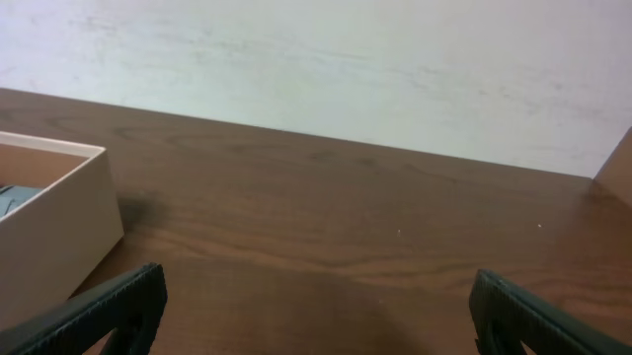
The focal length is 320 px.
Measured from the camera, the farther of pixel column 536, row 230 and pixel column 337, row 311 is pixel column 536, row 230.
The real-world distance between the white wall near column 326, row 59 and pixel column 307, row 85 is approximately 5 centimeters.
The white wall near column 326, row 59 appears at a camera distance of 55 centimeters.
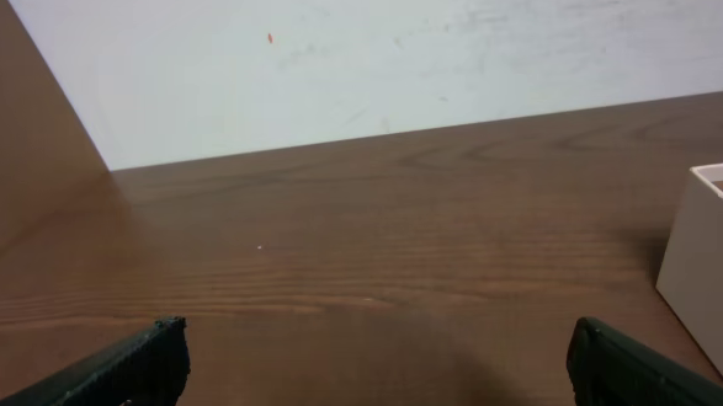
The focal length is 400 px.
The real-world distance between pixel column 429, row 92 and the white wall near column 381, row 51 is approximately 9 centimeters.
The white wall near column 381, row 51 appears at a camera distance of 55 centimeters.
